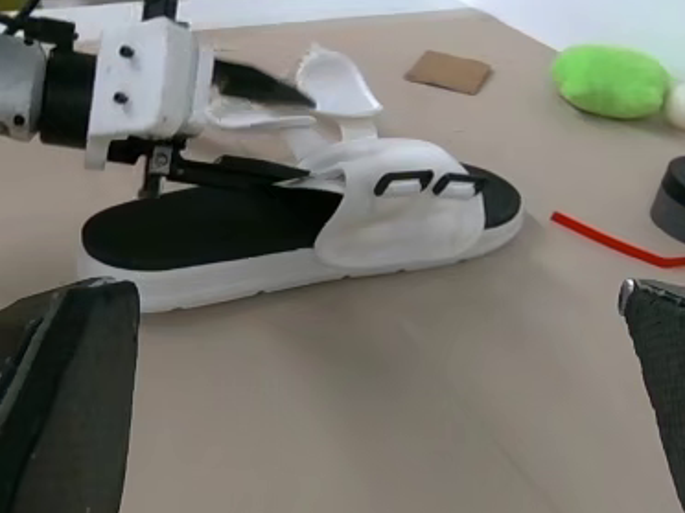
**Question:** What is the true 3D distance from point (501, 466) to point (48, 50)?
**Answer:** Looks like 27.1cm.

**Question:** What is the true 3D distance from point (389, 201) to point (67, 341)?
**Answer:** Looks like 31.3cm.

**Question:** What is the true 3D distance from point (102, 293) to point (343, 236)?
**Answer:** Looks like 29.3cm.

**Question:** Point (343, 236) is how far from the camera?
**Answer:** That's 37.7cm.

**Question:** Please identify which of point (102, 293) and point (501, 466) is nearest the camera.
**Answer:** It looks like point (102, 293) is nearer.

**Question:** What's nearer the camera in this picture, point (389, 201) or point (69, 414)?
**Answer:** Point (69, 414).

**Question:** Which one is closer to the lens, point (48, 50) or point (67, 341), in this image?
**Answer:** Point (67, 341) is closer.

